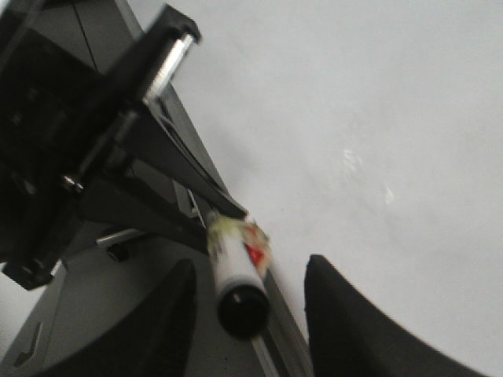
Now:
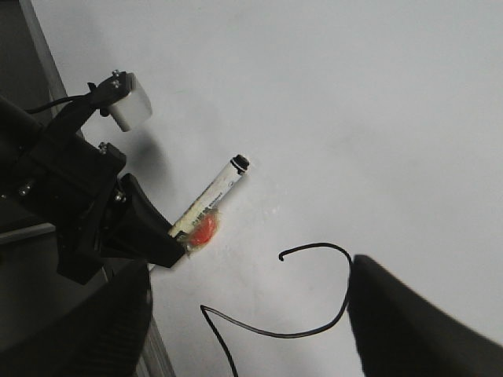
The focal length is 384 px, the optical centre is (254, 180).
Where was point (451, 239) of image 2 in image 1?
out of view
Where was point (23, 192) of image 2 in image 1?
moved
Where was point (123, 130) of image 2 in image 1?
moved
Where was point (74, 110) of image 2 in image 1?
moved
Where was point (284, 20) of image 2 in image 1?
out of view
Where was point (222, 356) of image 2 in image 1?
hidden
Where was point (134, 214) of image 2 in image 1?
moved
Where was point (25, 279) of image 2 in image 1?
[151, 269]
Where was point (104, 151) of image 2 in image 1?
moved
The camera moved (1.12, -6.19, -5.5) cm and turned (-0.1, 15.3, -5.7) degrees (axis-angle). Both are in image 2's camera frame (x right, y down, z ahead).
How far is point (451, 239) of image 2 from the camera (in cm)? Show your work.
In image 1: out of view, so can't triangulate
Estimated depth ≈ 25.6 cm
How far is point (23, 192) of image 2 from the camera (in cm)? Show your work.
In image 1: it moved, so can't triangulate
Estimated depth ≈ 25.4 cm
